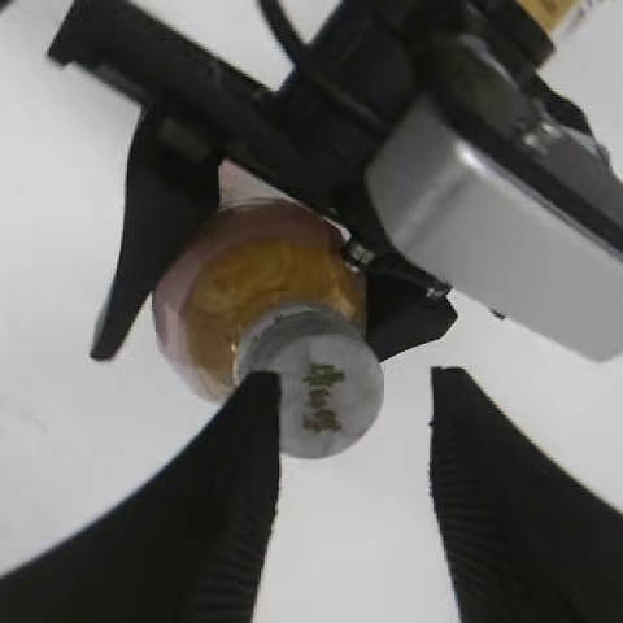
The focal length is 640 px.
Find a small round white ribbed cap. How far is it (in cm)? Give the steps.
Pixel: (330, 373)
Opposite edges: (271, 312), (353, 443)
Apparent size = √((353 - 271)² + (443 - 312)²) = 155 px
Real size ≈ 3.6 cm
Depth = focal length × real size / apparent size = 640 × 3.6 / 155 = 14.9 cm
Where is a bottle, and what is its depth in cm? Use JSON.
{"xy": [261, 295], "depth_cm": 16.9}
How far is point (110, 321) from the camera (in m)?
0.193
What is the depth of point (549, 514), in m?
0.074
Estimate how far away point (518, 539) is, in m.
0.069
